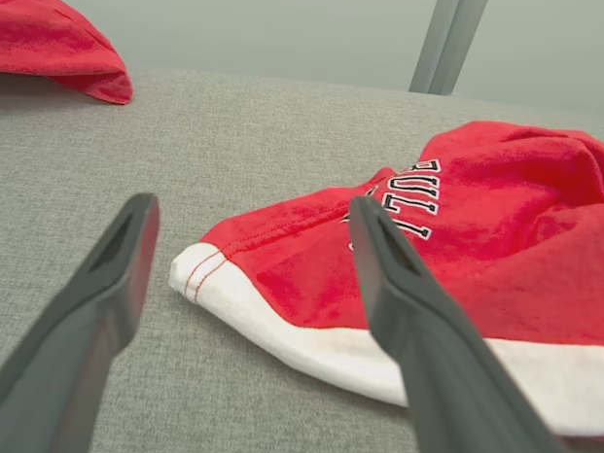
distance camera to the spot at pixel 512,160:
0.235 m.
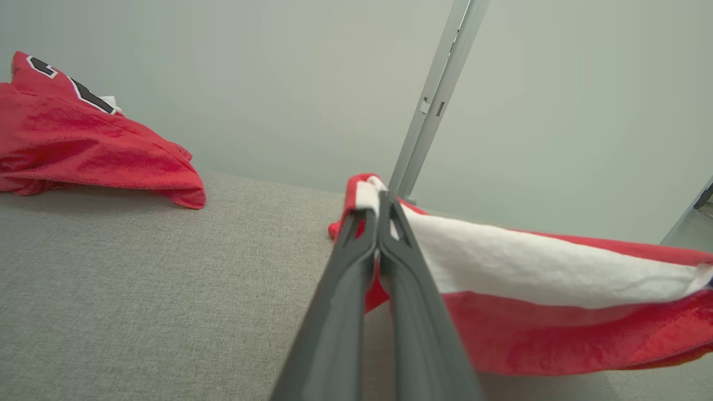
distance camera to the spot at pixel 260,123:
0.666 m.
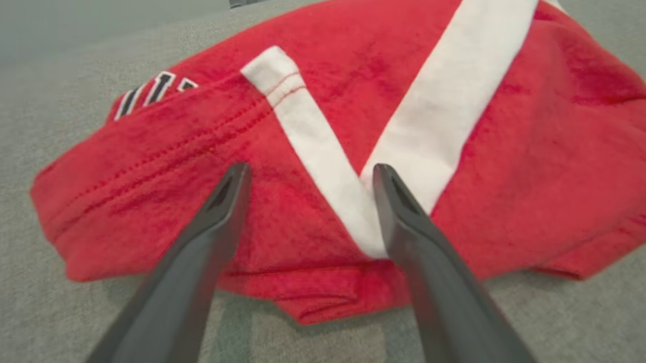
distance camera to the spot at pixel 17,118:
0.166 m.
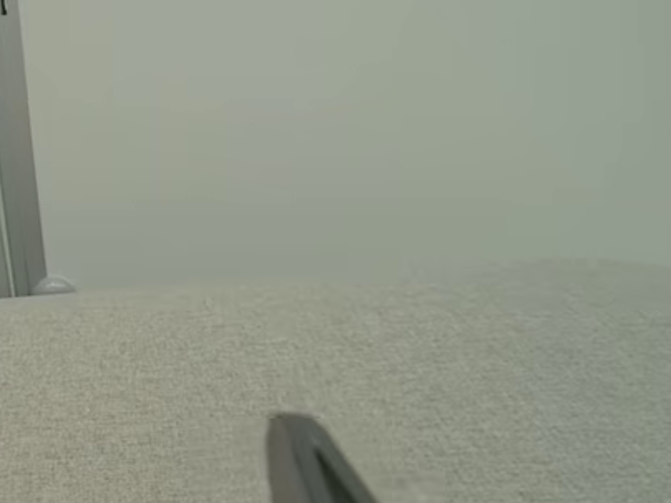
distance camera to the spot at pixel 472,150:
0.763 m.
